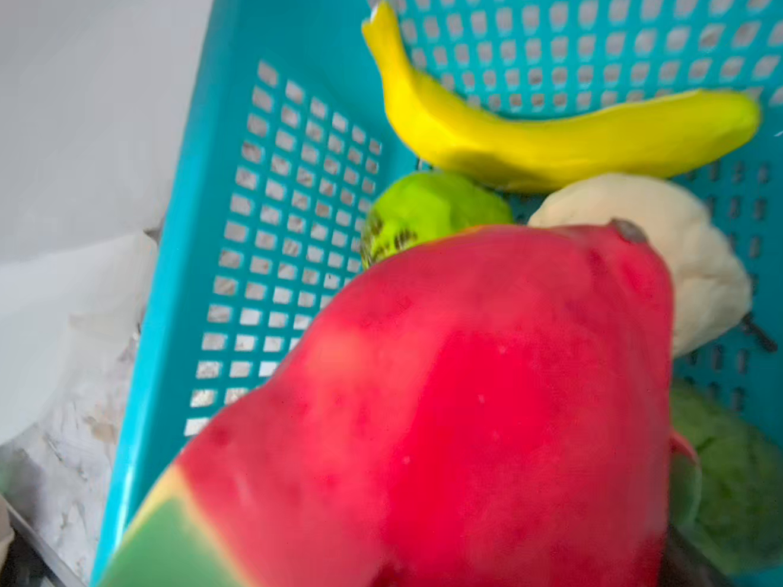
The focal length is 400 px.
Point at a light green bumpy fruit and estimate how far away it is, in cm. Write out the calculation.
Location: (430, 205)
Endpoints: (364, 228), (488, 190)
Size in pixels = sqrt((488 - 364)^2 + (228 - 190)^2) = 130 px
Real size: about 5.6 cm
Distance from the camera = focal length * real size / size in pixels = 400 * 5.6 / 130 = 17.2 cm
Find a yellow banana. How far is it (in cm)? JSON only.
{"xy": [656, 138], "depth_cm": 15.2}
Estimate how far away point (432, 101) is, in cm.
17.4
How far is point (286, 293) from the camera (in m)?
0.193
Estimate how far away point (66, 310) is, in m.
0.214
